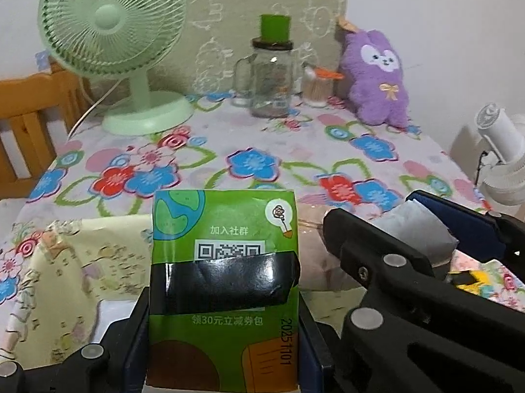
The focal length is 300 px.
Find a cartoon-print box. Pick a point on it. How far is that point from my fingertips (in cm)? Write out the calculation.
Where the fingertips would meet: at (218, 295), depth: about 13.1 cm
Cartoon-print box: at (225, 267), depth: about 9.9 cm
Forward = object depth - fingertip depth = 9.9 - 13.1 = -3.2 cm
Right of the fingertips: about 0.2 cm
Down from the fingertips: about -1.8 cm
Total distance = sqrt(forward^2 + right^2 + down^2) = sqrt((-3.2)^2 + 0.2^2 + (-1.8)^2) = 3.7 cm
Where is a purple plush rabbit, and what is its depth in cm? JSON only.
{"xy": [377, 93], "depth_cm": 48.4}
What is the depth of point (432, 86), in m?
0.589
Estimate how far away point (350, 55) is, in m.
0.500
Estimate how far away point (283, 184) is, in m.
0.375
